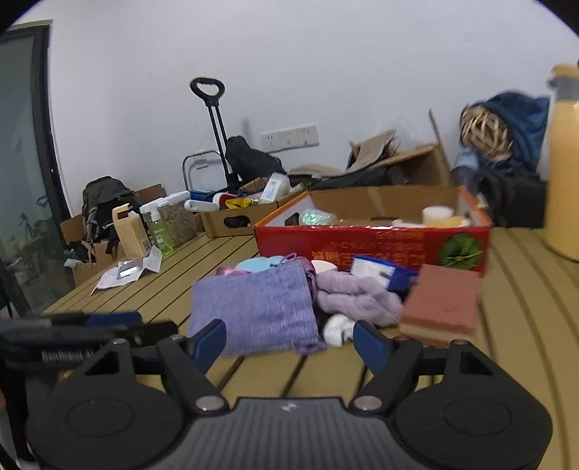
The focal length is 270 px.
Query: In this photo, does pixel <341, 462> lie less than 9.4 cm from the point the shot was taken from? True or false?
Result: True.
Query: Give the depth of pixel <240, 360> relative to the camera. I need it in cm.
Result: I'd estimate 24.9 cm.
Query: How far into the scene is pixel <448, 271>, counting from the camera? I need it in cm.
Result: 25.5 cm from the camera.
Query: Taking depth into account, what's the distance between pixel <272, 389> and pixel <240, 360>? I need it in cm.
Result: I'd say 5.2 cm.
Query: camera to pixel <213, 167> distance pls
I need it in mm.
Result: 1263 mm or so.
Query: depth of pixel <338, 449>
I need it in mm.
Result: Estimated at 41 mm.
